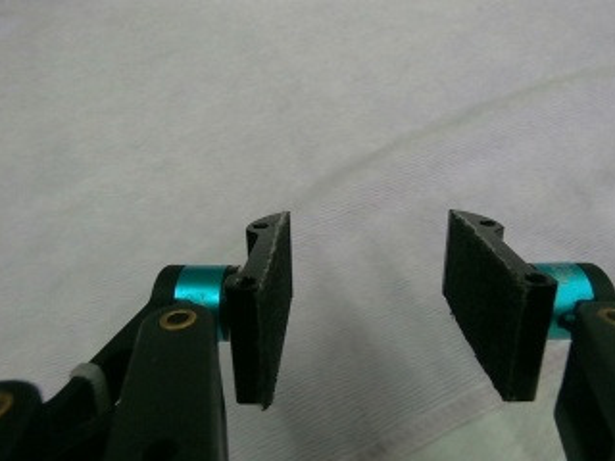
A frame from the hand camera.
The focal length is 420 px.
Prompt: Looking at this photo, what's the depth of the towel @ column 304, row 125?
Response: 18.1 cm

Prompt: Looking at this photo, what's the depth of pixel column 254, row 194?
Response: 16.3 cm

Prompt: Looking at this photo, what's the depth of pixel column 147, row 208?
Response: 16.6 cm

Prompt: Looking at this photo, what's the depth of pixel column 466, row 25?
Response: 20.8 cm

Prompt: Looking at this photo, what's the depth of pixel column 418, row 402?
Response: 11.6 cm

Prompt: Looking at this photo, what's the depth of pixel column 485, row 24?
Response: 20.6 cm

